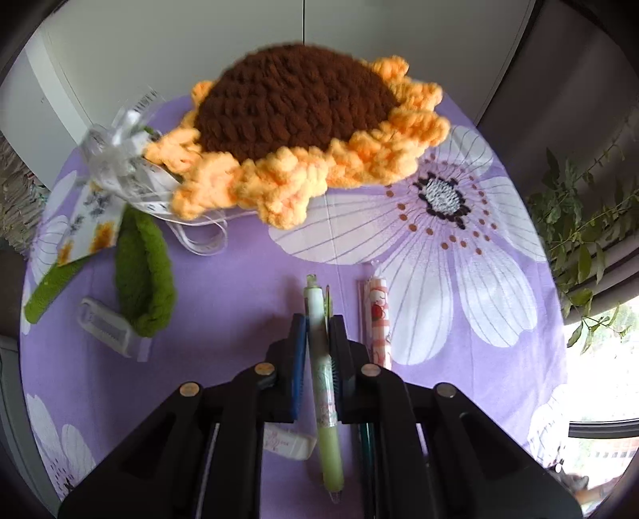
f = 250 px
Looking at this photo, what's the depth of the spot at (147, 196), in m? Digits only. 0.108
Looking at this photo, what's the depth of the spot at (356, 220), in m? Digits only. 0.162
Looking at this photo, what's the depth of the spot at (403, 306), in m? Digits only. 0.142
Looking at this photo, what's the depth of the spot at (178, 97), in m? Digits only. 0.224
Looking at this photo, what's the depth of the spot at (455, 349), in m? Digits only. 0.132
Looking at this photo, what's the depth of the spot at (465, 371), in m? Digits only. 0.126
